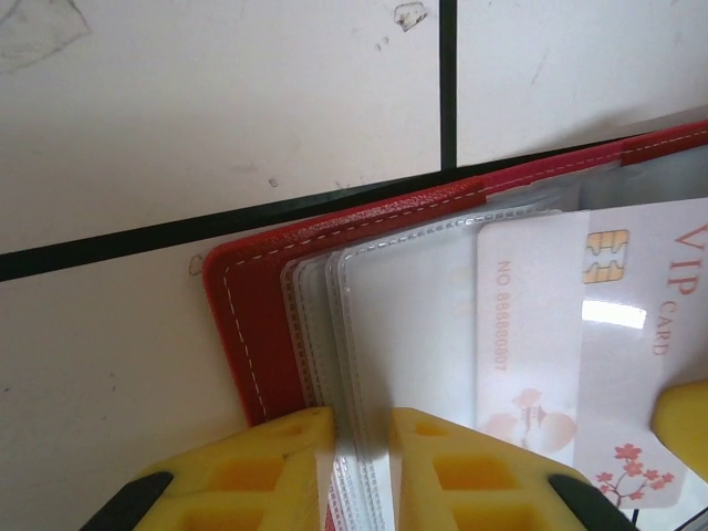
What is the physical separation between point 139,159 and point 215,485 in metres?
0.050

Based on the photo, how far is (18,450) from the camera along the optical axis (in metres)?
0.071

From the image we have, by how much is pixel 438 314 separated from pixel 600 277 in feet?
0.113

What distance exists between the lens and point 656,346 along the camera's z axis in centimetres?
9.6

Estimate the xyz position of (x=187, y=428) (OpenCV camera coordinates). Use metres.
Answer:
(-0.031, 0.031, 0.083)

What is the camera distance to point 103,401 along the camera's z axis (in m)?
0.075

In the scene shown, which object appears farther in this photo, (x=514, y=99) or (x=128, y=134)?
(x=514, y=99)

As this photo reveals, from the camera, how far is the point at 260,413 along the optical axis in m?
0.086

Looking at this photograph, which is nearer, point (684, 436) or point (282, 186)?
point (282, 186)

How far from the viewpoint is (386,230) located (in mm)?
84

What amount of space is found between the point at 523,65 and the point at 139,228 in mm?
80

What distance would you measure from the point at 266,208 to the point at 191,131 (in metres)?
0.017

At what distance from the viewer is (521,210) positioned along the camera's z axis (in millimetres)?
88

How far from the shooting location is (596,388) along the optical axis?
0.330 ft

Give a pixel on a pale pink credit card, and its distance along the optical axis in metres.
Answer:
(553, 333), 0.094 metres

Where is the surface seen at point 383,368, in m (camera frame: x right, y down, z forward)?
(0.006, 0.020, 0.087)

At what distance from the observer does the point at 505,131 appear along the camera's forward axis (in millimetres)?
92

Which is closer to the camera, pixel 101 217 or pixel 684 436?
pixel 101 217
